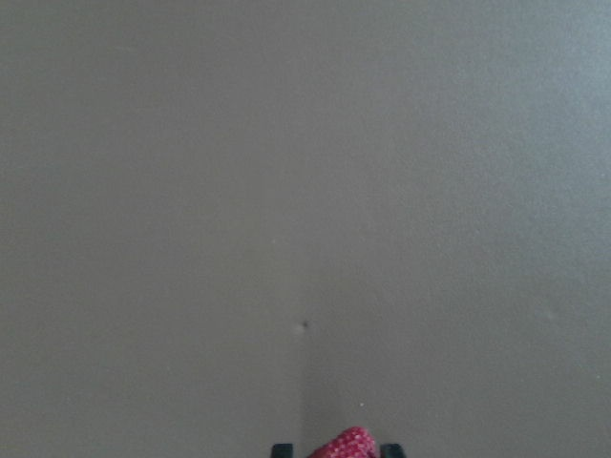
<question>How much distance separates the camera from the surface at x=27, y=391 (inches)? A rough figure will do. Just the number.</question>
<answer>7</answer>
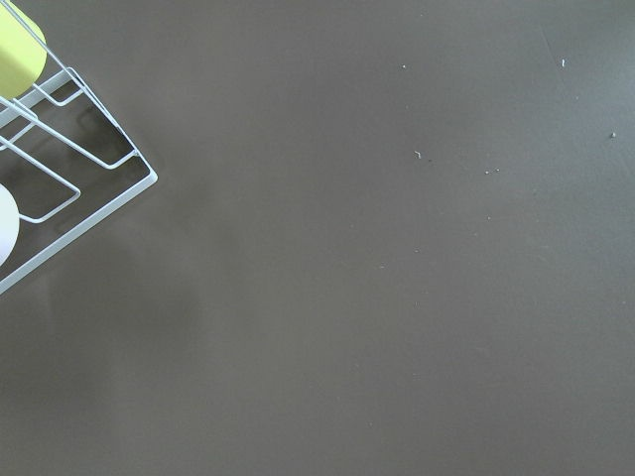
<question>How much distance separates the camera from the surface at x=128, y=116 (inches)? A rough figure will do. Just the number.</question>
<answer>16</answer>
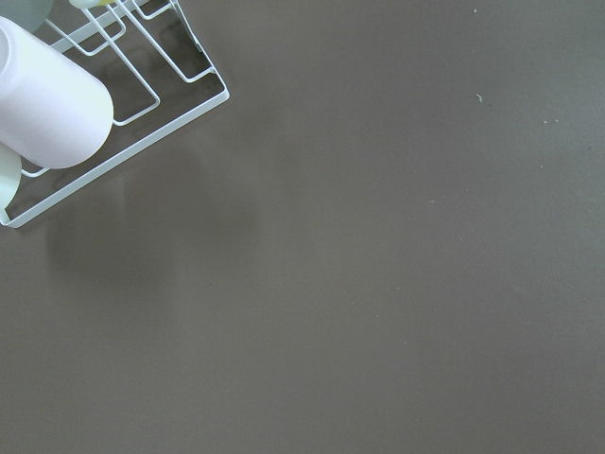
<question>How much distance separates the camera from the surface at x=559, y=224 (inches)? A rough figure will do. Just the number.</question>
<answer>15</answer>
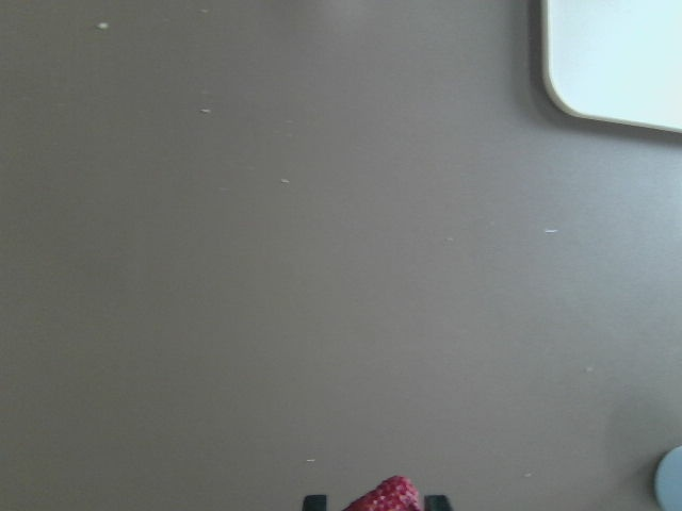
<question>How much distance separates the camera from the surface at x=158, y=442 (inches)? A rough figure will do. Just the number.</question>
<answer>12</answer>
